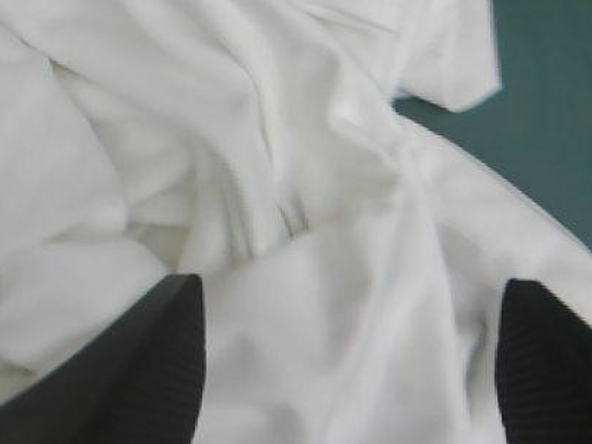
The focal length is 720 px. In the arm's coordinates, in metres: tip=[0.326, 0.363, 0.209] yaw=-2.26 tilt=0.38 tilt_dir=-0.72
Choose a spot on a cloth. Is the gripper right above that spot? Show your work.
Cloth: pixel (120, 106)
Spot straight below the gripper: (341, 241)
Gap right in the image: about -0.075 m
Gap up in the image: about 0.043 m
Image right, in the arm's axes = (cos(yaw), sin(yaw)) = (cos(-2.26), sin(-2.26)) = (-0.636, -0.772)
Image up, in the arm's axes = (-sin(yaw), cos(yaw)) = (0.772, -0.636)
Move = gap right * image right + gap up * image up = -0.075 * (-0.636, -0.772) + 0.043 * (0.772, -0.636) = (0.081, 0.031) m
New position = tip + move = (0.326, 0.363) + (0.081, 0.031) = (0.407, 0.394) m
Length of the move = sqrt(0.081^2 + 0.031^2) = 0.087 m
Lined up (within 0.02 m)? 0.087 >= 0.02, so no
